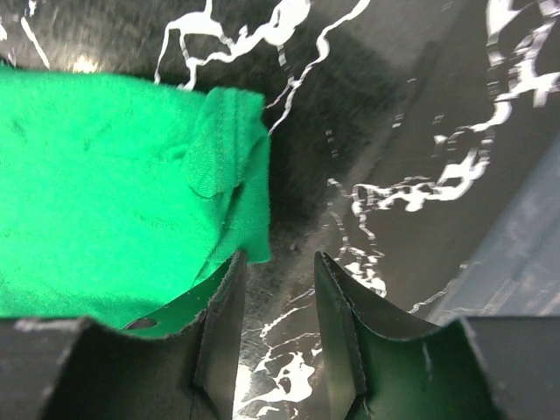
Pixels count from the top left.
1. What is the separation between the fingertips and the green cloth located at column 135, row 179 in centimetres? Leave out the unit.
6.9
